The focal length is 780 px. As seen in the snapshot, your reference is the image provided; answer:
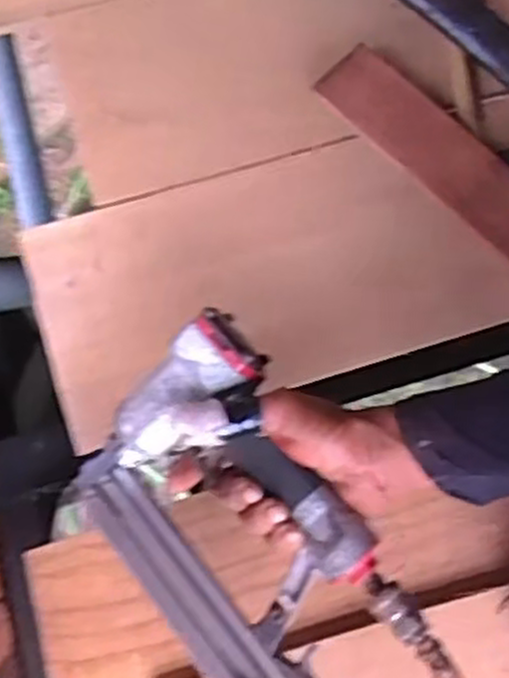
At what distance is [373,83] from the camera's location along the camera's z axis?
64.8 cm

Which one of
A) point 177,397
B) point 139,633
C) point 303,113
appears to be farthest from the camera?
point 303,113

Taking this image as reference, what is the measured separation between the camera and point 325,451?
49.4cm

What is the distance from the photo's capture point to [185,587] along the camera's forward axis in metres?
0.536

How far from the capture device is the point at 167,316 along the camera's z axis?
25.41 inches

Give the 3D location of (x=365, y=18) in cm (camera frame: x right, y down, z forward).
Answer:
(10.1, -29.4, 68.1)

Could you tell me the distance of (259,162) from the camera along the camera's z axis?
66.5 cm

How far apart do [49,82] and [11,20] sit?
7.9 cm

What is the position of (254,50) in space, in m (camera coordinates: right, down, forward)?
(0.000, -0.271, 0.705)

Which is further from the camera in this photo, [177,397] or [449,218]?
[449,218]

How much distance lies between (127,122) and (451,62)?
0.292 meters

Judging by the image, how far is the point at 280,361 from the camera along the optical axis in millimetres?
633

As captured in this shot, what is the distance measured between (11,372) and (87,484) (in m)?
0.418

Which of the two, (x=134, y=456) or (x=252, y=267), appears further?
(x=252, y=267)

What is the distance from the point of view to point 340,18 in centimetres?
69.0

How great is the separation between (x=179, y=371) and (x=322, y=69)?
32.8 cm

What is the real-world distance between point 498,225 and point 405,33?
0.662 ft

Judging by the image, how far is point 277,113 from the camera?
0.674 meters

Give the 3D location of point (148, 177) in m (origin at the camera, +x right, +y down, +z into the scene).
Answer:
(-0.090, -0.140, 0.664)

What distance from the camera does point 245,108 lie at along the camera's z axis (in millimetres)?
676

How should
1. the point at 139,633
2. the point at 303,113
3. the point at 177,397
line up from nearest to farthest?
the point at 177,397
the point at 139,633
the point at 303,113

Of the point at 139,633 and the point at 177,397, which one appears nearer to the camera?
the point at 177,397

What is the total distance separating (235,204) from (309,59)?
157 millimetres
